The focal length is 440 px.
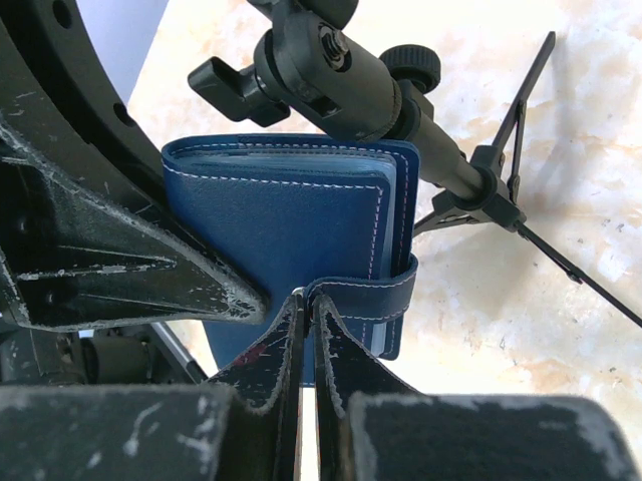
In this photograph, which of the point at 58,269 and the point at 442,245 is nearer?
the point at 58,269

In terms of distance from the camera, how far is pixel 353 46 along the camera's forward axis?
4.07 inches

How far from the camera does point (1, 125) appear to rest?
0.106 meters

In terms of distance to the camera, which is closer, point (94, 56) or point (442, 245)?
point (94, 56)

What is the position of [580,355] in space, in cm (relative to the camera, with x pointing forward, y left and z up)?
(22.6, -13.7, -6.1)

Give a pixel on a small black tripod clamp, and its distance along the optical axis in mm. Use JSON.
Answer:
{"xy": [347, 85], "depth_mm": 102}

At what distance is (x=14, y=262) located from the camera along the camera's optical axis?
0.131 meters

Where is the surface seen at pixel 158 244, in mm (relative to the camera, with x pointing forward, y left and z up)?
(137, 51, -1)

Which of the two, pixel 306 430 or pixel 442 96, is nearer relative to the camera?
pixel 306 430

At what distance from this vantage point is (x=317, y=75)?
0.318 ft

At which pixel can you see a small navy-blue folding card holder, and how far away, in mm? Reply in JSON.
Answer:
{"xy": [298, 215], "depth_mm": 132}

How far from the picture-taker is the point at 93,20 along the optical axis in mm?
527

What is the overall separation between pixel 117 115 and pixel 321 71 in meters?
0.085

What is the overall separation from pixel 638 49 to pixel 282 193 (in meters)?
0.226

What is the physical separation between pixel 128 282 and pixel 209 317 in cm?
3.0

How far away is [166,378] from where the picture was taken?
42.2 centimetres

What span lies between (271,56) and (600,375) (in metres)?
0.227

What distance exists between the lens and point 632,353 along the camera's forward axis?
21.3cm

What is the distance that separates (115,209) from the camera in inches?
4.97
